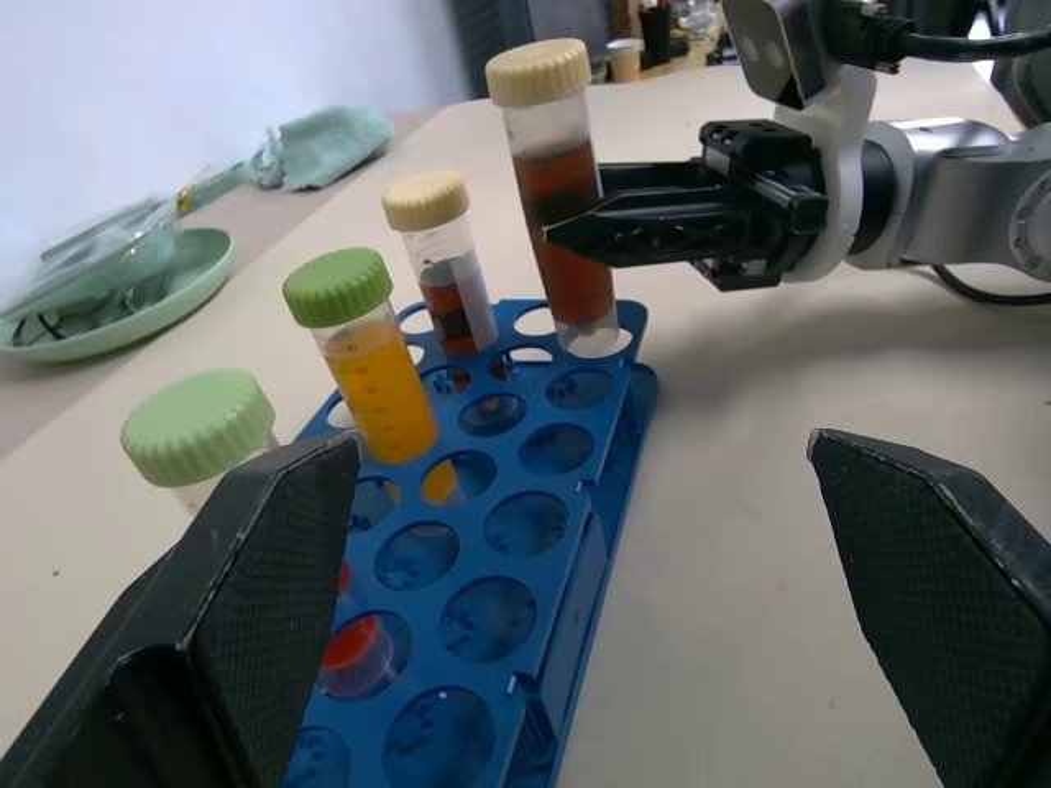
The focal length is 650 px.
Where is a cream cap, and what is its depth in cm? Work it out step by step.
Pixel: (542, 73)
Edge pixels: (489, 83), (589, 63)
Span in the image = √((589 - 489)² + (83 - 63)²) = 102 px
Actual span ≈ 3.3 cm
Depth = focal length × actual span / span in the image = 650 × 3.3 / 102 = 21.0 cm
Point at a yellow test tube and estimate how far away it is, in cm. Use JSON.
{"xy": [337, 294], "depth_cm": 19.4}
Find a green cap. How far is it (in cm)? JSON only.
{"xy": [199, 427], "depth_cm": 14.8}
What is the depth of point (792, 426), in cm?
27.0
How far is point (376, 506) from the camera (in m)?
0.228
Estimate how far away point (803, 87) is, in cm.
21.7
